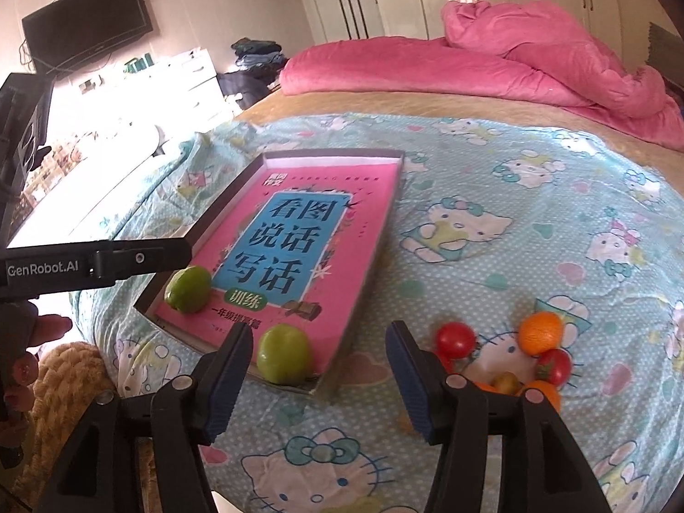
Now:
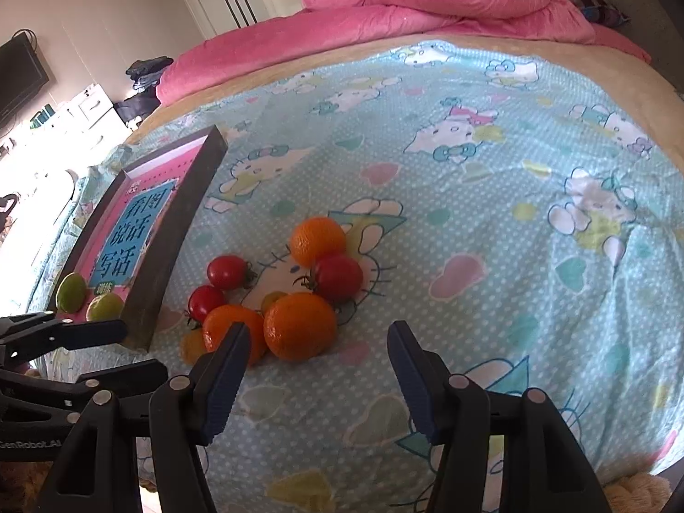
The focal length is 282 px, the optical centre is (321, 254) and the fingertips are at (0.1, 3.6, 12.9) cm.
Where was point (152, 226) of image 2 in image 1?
[328, 245]
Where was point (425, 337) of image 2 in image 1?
[597, 422]
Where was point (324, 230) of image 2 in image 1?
[558, 327]
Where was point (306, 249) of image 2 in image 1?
[546, 341]
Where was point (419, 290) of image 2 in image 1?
[596, 387]
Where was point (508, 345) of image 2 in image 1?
[637, 432]
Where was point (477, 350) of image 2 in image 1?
[623, 434]
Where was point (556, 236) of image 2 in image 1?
[666, 360]
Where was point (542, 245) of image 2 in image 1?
[659, 366]
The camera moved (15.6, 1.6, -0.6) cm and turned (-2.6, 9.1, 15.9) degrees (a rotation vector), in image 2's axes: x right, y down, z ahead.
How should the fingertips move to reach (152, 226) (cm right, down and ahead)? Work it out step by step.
Match in image 1: (328, 245)
Lens distortion: too large to triangulate
Depth by eye ≈ 28.8 cm
Right of the camera ≈ -19.8 cm
Down from the camera ≈ -3.2 cm
From the fingertips = (right, down, depth) − fingertips = (-19.8, -3.2, 28.8) − (0.1, 3.6, 12.9) = (-19.9, -6.8, 15.9) cm
Would the fingertips close on that exact spot? no
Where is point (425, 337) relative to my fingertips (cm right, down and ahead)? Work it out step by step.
Match in image 1: (597, 422)
Lens distortion: too large to triangulate
Depth by eye ≈ 14.0 cm
Right of the camera ≈ 5.6 cm
Down from the camera ≈ 4.5 cm
From the fingertips = (right, down, depth) − fingertips = (5.6, 4.5, 14.0) − (0.1, 3.6, 12.9) = (5.5, 0.9, 1.1) cm
Would the fingertips close on that exact spot? no
